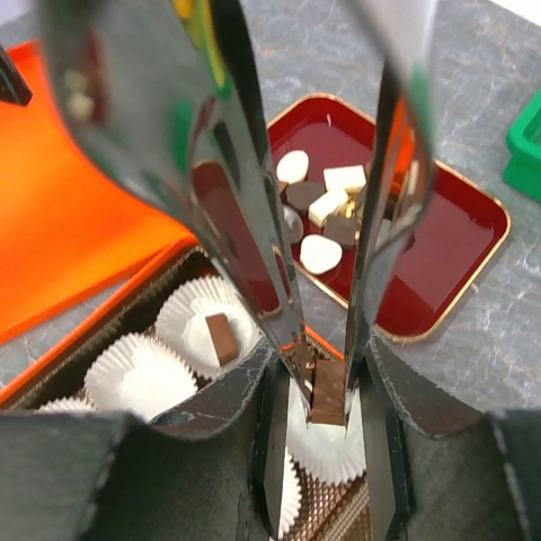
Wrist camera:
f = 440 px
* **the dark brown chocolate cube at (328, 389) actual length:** 0.019 m
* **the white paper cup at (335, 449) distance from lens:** 0.288 m
